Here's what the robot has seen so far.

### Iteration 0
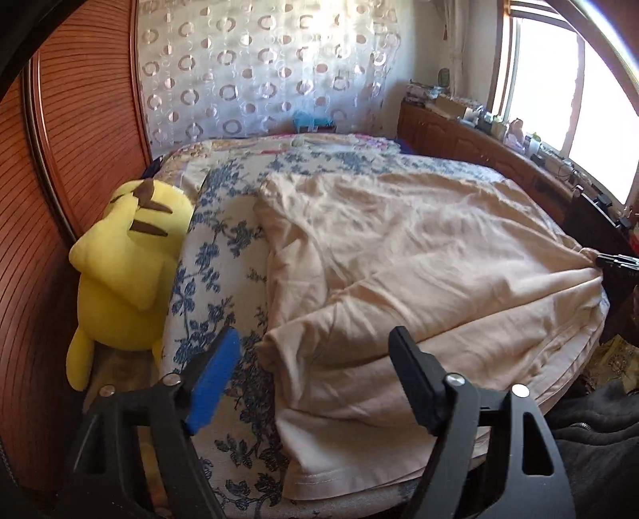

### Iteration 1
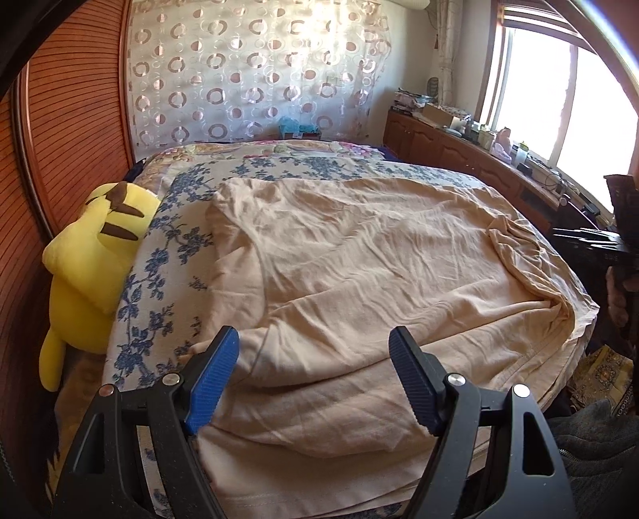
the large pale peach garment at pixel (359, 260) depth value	21 centimetres
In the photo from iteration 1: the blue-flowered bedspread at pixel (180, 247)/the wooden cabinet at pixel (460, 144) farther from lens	the wooden cabinet

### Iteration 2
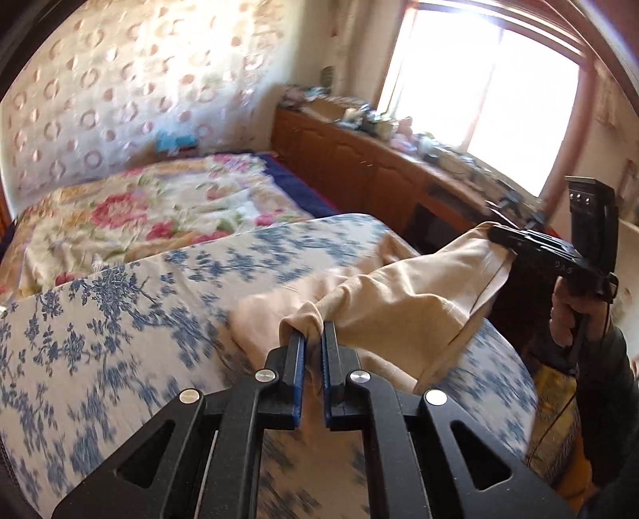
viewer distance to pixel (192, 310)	22 centimetres
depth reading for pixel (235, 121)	166 centimetres
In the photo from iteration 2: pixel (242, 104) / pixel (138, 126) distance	82 centimetres
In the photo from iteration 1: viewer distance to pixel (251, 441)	10 centimetres
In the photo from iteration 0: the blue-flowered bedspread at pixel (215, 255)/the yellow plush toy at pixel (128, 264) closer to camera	the blue-flowered bedspread
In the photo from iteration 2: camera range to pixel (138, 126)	121 centimetres
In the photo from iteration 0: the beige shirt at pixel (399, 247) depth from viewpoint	22 centimetres
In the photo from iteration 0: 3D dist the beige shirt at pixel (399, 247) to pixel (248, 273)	14 centimetres
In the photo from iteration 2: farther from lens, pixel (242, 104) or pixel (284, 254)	pixel (242, 104)
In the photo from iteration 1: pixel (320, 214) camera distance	26 centimetres
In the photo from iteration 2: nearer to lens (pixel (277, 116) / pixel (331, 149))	pixel (331, 149)
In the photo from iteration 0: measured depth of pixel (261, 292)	19 centimetres
